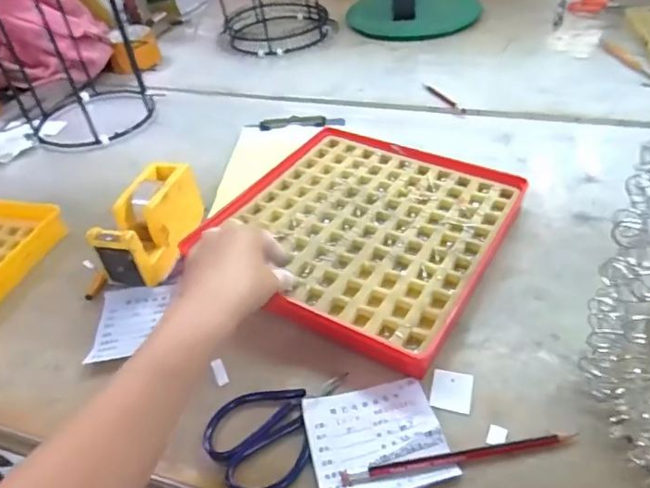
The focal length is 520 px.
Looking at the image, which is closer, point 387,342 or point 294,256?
point 387,342

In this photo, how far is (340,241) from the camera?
51.9 centimetres

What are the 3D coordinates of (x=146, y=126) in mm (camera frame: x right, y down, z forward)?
(-270, -179, 799)

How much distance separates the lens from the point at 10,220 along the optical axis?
62.0cm

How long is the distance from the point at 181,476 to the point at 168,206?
0.26 meters

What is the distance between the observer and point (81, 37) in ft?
2.88

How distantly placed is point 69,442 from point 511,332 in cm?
34.1

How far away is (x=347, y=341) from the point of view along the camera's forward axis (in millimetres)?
435

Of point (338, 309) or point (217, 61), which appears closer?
point (338, 309)

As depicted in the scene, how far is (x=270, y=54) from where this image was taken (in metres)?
0.94

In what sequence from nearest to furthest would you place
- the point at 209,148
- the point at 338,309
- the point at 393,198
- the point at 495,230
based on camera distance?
the point at 338,309
the point at 495,230
the point at 393,198
the point at 209,148

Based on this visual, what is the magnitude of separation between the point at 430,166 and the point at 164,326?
367 millimetres

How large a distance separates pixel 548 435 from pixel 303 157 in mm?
414

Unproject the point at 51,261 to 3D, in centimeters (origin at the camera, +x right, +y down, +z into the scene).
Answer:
(-30.1, 1.9, 58.7)

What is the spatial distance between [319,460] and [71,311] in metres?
0.30

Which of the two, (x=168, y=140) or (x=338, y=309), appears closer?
(x=338, y=309)

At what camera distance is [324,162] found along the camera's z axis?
629 millimetres

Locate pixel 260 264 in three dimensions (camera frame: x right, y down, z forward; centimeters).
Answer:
(-5.0, 1.6, 41.0)

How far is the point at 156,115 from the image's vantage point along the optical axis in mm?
811

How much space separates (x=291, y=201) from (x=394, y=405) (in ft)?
0.86

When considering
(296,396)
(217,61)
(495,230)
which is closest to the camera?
(296,396)

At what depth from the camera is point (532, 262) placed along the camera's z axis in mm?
495

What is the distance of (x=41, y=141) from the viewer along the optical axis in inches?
31.06
